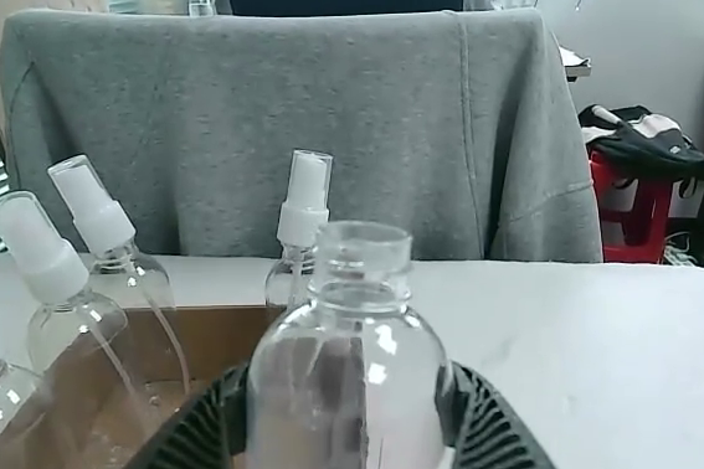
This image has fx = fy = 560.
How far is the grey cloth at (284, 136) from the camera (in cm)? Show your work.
Actual span ≈ 52.4 cm
Edge pixels: (6, 136), (581, 136)
Span in pixels = 581 − 6 = 575 px
Depth = focal length × actual span ÷ span in pixels = 560 × 52.4 ÷ 575 = 51.0 cm
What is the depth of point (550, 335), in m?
0.401
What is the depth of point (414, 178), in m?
0.491
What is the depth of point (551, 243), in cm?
53.2
